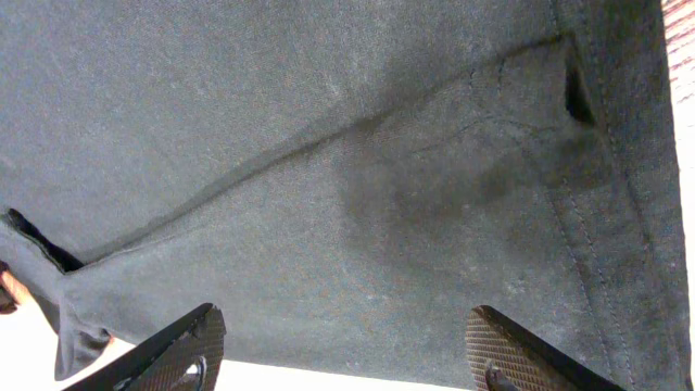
### Between point <116, 239> and point <672, 229>, which is further from where the shot was taken?
point <116, 239>

### Ranking point <381, 188> and point <81, 241> by distance from the camera, which comes out farther?
point <81, 241>

### Estimate the distance between the camera and point <228, 83>. Measure in metres.
0.139 metres

### Hey, which is nearer the camera, point <333, 67> or point <495, 15>?
point <495, 15>

### how far apart point <381, 188> and point <495, 15>
Measure in metres.
0.066 metres

### need distance point <672, 229> to point <116, 239>
Measure in metres.
0.317 metres

